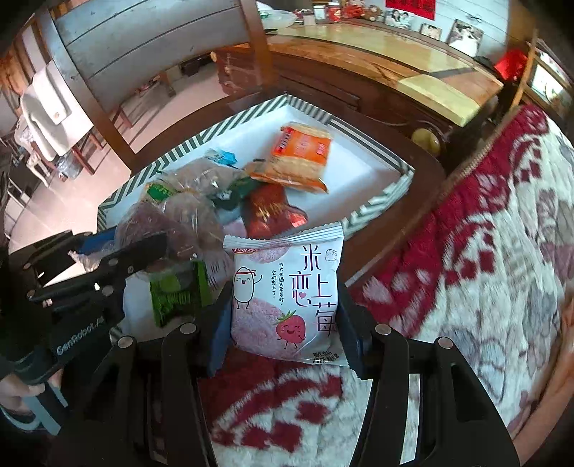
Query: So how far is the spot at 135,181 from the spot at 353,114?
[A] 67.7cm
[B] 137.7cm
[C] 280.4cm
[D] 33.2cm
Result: D
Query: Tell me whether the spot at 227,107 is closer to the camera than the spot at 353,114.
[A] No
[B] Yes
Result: A
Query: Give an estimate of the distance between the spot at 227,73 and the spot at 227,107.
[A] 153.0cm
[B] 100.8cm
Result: B
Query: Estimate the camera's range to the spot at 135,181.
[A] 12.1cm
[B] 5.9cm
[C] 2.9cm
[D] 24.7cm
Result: D
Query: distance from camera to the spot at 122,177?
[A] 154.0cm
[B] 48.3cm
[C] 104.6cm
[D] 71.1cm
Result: C
